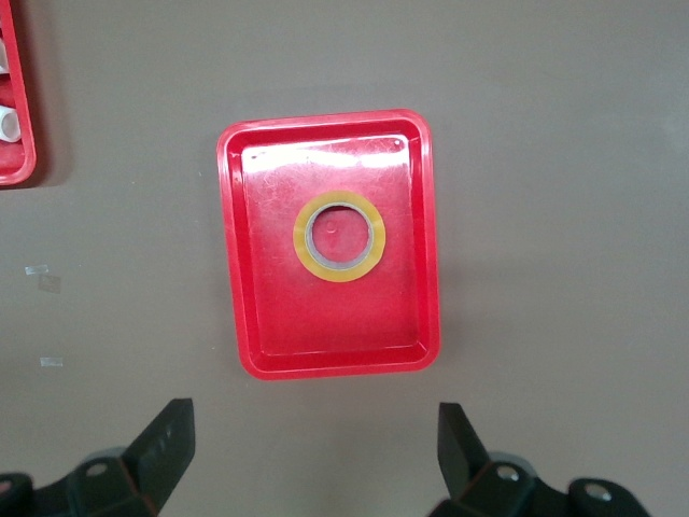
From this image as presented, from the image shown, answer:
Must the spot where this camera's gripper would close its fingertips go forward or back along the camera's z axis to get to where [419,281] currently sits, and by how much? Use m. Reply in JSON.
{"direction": "forward", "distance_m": 0.391}

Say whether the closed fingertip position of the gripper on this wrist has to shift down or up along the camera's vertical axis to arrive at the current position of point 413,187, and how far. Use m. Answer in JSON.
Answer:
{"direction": "up", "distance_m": 0.153}

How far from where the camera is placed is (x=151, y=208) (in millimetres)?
553

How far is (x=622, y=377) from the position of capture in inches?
22.67

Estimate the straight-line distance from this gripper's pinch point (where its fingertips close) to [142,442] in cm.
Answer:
6.6

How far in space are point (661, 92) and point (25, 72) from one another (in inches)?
31.93

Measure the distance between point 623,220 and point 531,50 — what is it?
25.2cm

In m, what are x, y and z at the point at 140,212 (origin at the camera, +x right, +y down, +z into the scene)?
(-0.276, -0.063, 0.554)

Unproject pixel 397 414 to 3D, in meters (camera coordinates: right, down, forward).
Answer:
(0.071, 0.218, 0.588)

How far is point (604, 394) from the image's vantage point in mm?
579

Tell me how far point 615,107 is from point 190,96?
54.5 centimetres

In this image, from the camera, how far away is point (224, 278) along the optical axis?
1.852 feet

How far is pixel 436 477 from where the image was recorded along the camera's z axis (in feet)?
1.970

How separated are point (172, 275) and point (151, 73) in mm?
262

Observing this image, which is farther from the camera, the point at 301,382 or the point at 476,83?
the point at 301,382

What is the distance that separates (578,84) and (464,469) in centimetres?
56.1

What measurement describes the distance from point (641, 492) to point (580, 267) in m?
0.348

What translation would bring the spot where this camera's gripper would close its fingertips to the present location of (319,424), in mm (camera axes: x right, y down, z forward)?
(-29, 175, 428)

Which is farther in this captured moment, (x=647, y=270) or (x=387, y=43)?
(x=647, y=270)

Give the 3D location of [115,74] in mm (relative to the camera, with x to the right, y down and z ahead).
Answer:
(-297, -238, 529)

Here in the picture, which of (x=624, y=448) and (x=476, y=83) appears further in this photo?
(x=624, y=448)

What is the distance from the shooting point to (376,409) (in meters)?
0.587

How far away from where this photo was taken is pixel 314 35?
0.520m

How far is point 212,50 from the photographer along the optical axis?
52.4 centimetres

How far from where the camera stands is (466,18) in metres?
0.515
